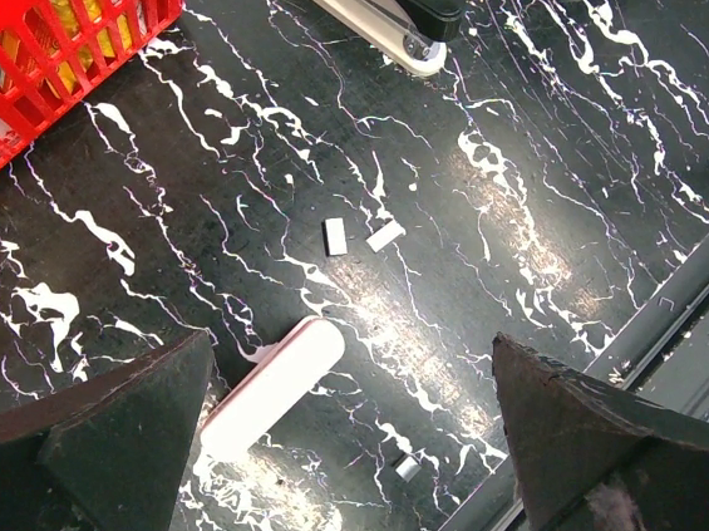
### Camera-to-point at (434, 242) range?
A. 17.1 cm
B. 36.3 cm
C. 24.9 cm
B. 36.3 cm

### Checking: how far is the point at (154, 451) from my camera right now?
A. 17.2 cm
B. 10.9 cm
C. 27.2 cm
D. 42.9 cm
B. 10.9 cm

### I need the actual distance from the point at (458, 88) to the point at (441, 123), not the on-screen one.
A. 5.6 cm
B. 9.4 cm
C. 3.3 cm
C. 3.3 cm

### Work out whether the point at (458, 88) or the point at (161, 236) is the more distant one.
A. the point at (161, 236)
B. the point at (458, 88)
B. the point at (458, 88)

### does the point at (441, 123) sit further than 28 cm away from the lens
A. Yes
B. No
A. Yes

